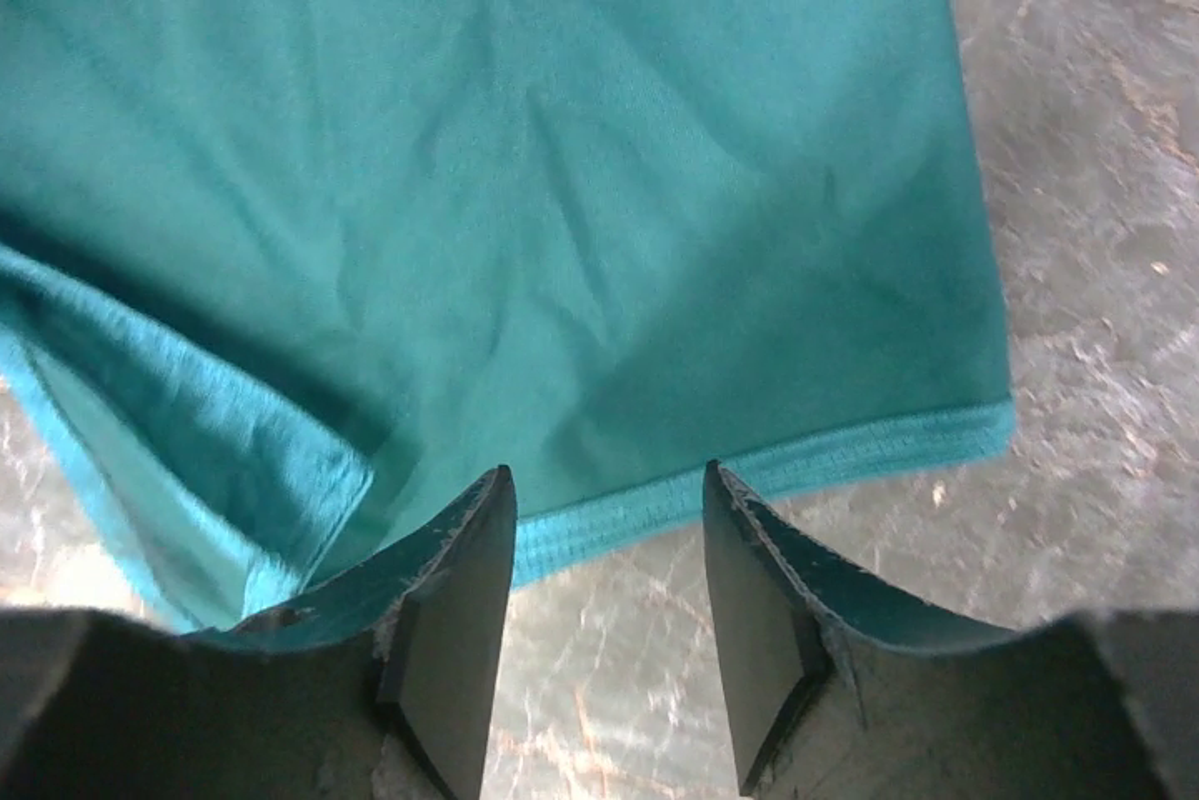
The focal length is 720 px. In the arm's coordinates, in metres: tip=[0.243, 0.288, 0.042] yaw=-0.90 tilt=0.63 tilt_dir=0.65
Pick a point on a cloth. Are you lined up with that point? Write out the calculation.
Cloth: pixel (362, 249)
Spot straight below the gripper: (607, 441)
Error right in the picture: about -0.057 m
Error up in the picture: about 0.046 m
Picture right, in the arm's axes = (cos(yaw), sin(yaw)) = (cos(-0.90), sin(-0.90)) = (0.622, -0.783)
Picture up, in the arm's axes = (-sin(yaw), cos(yaw)) = (0.783, 0.622)
Move = error right * picture right + error up * picture up = -0.057 * (0.622, -0.783) + 0.046 * (0.783, 0.622) = (0.001, 0.073) m
Target = tip + move = (0.243, 0.288) + (0.001, 0.073) = (0.244, 0.361) m
Length of the move = sqrt(0.001^2 + 0.073^2) = 0.073 m
Lined up (within 0.02 m)? 0.073 >= 0.02, so no
